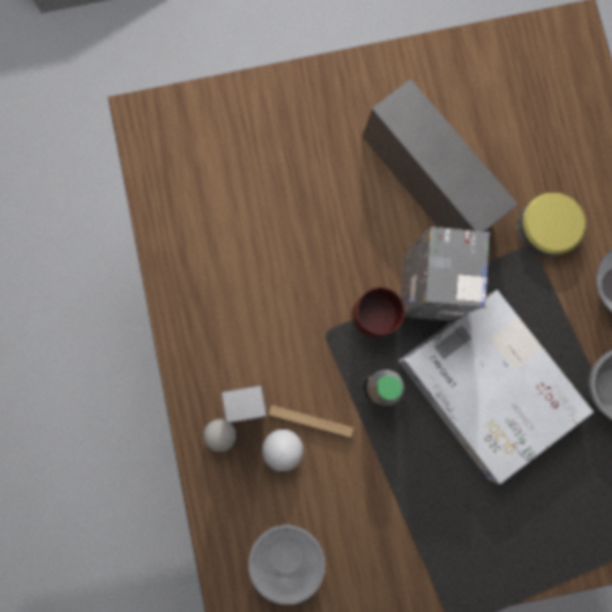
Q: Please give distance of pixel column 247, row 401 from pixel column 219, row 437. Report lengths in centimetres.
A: 13.1
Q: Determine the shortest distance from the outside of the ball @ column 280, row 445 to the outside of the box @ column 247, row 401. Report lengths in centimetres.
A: 2.8
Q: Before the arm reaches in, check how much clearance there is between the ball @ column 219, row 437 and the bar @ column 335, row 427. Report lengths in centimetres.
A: 5.1
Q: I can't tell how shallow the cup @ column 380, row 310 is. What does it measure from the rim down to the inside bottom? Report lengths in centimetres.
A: 5.9
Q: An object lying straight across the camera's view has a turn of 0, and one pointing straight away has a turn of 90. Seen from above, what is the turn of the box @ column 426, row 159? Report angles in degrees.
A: 51
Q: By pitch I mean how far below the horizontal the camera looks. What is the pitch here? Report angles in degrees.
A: 82
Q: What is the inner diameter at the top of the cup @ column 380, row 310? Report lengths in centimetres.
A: 6.0
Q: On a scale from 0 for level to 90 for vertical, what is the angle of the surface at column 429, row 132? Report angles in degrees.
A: 0
